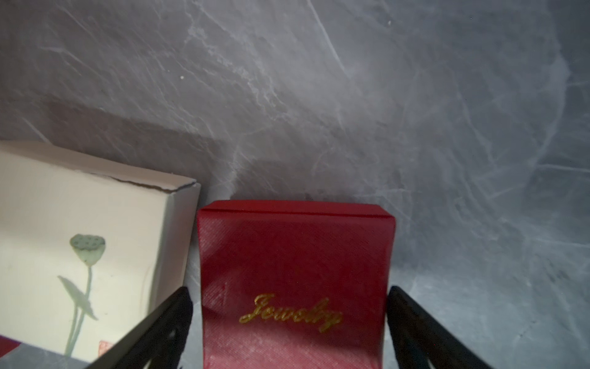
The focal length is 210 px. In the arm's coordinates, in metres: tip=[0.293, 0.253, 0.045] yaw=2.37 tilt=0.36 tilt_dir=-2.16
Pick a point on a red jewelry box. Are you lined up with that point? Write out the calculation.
Red jewelry box: pixel (296, 259)
Spot straight below the gripper: (289, 298)
Offset right in the image ≈ 0.002 m
Offset up in the image ≈ 0.020 m
Image right, in the arm's axes = (cos(yaw), sin(yaw)) = (cos(2.37), sin(2.37)) = (-0.717, 0.697)
Image up, in the arm's axes = (-sin(yaw), cos(yaw)) = (-0.697, -0.717)
Move = offset right × image right + offset up × image up = 0.002 × (-0.717, 0.697) + 0.020 × (-0.697, -0.717) = (-0.015, -0.013) m
Target = tip + move = (0.293, 0.253) + (-0.015, -0.013) = (0.278, 0.240) m
Distance to move = √((-0.015)² + (-0.013)²) = 0.01985 m
Lined up (within 0.02 m)? 0.01985 < 0.02, so yes
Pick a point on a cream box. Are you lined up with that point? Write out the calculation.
Cream box: pixel (97, 219)
Spot straight below the gripper: (289, 298)
Offset right in the image ≈ -0.085 m
Offset up in the image ≈ 0.034 m
Image right, in the arm's axes = (cos(yaw), sin(yaw)) = (cos(2.37), sin(2.37)) = (-0.717, 0.697)
Image up, in the arm's axes = (-sin(yaw), cos(yaw)) = (-0.697, -0.717)
Move = offset right × image right + offset up × image up = -0.085 × (-0.717, 0.697) + 0.034 × (-0.697, -0.717) = (0.037, -0.084) m
Target = tip + move = (0.293, 0.253) + (0.037, -0.084) = (0.330, 0.169) m
Distance to move = √(0.037² + (-0.084)²) = 0.092 m
Lined up (within 0.02 m)? 0.092 ≥ 0.02, so no
